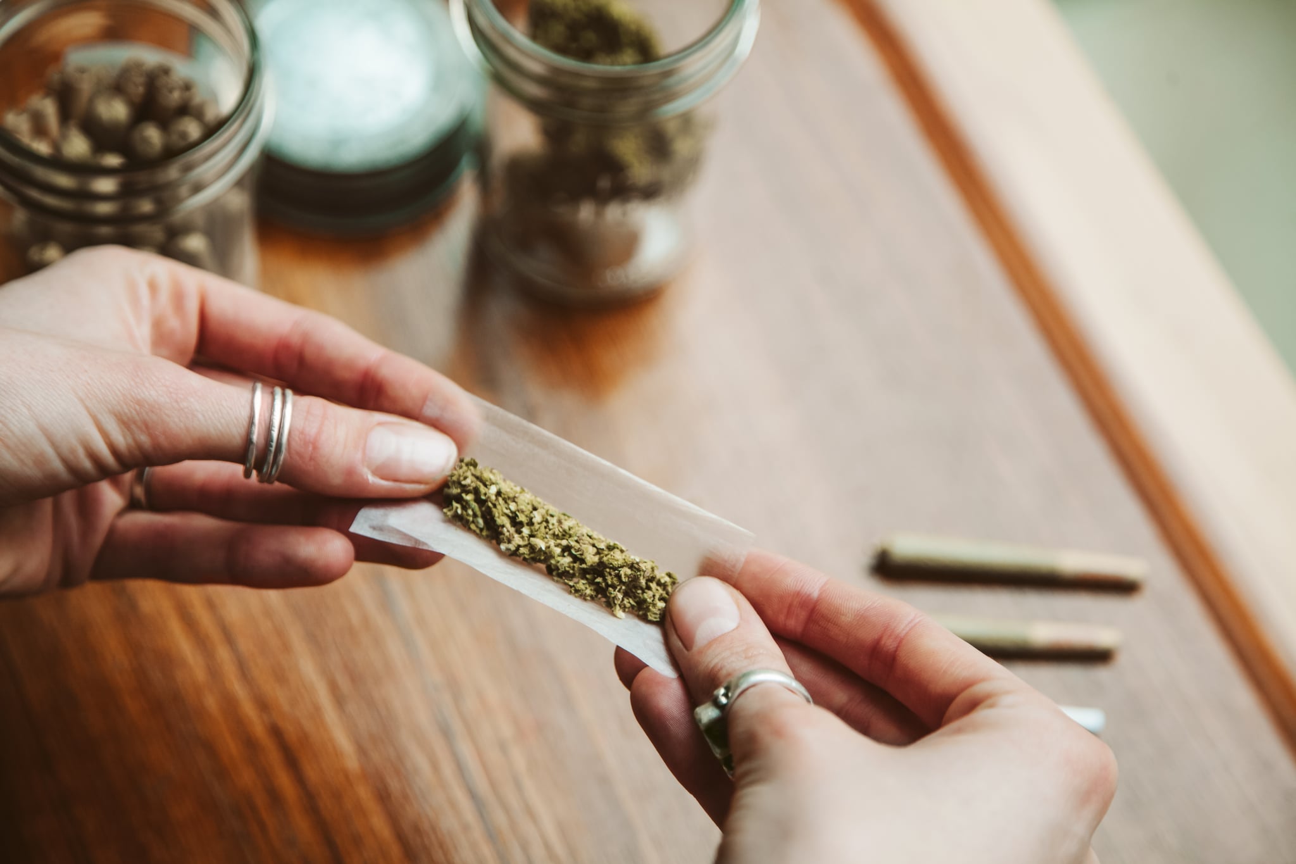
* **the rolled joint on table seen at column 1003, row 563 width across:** 0.009 meters
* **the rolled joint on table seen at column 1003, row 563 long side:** 0.067 meters
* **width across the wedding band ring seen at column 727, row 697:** 0.020 meters
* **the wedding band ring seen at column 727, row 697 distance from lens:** 0.263 meters
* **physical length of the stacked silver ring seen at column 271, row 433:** 0.019 meters
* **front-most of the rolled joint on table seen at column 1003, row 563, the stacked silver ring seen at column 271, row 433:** The stacked silver ring
